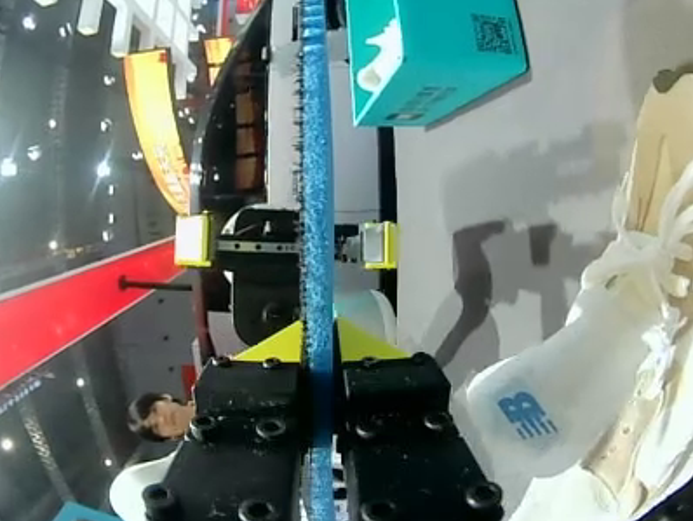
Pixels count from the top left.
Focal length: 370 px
range to the point at (255, 269) - 26.5 centimeters.
depth at the point at (423, 169) - 71.1 centimeters.
the point at (530, 328) z distance from camera - 36.4 centimeters.
